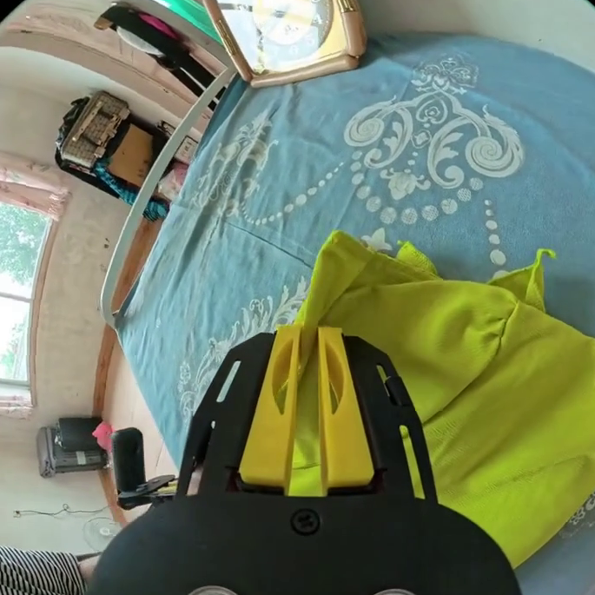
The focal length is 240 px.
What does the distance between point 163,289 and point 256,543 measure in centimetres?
58.7

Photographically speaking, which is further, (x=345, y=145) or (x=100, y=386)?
(x=100, y=386)

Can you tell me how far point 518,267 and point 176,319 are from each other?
0.54 metres

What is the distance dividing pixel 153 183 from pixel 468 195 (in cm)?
72.4

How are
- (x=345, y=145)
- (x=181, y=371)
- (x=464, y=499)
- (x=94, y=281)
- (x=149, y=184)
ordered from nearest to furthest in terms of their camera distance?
(x=464, y=499) → (x=345, y=145) → (x=181, y=371) → (x=149, y=184) → (x=94, y=281)

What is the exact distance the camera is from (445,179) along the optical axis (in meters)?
0.23

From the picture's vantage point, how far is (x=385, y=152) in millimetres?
284

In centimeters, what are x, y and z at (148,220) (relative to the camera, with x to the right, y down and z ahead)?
(-158.0, -87.1, 230.5)

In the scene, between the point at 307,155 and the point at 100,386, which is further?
the point at 100,386

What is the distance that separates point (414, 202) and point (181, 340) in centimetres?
43.7

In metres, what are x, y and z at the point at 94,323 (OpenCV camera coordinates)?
(-2.531, 0.222, 2.413)

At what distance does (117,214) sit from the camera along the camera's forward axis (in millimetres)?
2184

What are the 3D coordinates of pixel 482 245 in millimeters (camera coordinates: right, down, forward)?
(176, -57, 193)

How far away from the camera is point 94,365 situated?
2564mm

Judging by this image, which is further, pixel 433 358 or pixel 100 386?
pixel 100 386

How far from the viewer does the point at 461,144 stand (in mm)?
224

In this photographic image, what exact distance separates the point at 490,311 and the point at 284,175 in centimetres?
35.9

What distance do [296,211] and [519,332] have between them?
0.30 m

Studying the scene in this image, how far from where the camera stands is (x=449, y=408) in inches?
5.39

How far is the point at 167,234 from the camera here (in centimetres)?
59.5

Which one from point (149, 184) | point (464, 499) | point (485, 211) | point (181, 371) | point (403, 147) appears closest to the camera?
point (464, 499)

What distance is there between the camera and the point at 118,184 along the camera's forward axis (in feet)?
5.38

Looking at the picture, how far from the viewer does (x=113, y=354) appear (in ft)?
8.85
